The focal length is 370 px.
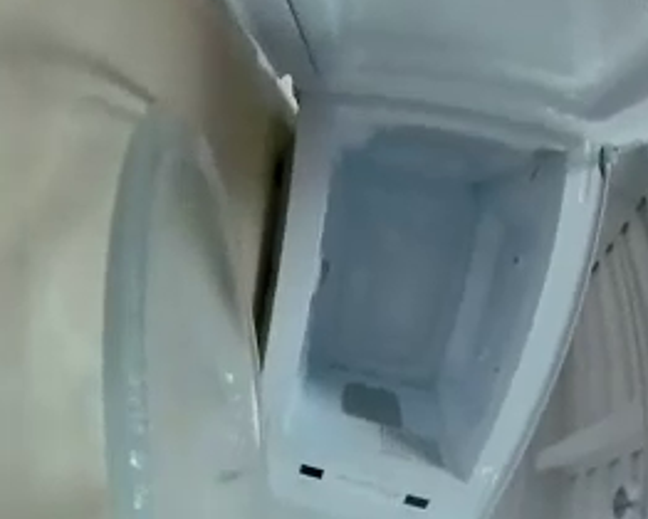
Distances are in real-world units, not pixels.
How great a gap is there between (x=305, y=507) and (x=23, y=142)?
33.8 cm

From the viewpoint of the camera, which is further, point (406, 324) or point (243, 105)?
point (406, 324)

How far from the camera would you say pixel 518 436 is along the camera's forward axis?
12.08 inches

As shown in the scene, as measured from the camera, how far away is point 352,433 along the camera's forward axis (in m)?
0.360

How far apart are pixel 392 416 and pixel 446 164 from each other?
12.83 inches

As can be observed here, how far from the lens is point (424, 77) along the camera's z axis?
0.830 ft

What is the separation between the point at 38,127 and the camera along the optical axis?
3.32 inches

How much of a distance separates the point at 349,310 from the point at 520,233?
0.257 meters

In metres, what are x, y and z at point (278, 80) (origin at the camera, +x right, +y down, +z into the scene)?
(-0.028, -0.138, 0.293)

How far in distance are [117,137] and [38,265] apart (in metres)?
0.056

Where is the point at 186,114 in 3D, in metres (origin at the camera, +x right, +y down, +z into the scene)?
(-0.059, -0.070, 0.169)

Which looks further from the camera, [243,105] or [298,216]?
[298,216]

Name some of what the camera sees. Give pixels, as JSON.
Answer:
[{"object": "turntable plate", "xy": [174, 404]}]

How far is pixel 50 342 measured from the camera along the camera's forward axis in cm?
9.1

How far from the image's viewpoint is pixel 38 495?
82mm

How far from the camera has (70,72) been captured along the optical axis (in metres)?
0.095

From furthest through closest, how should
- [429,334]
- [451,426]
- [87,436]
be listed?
[429,334], [451,426], [87,436]

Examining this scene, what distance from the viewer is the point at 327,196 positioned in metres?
0.316
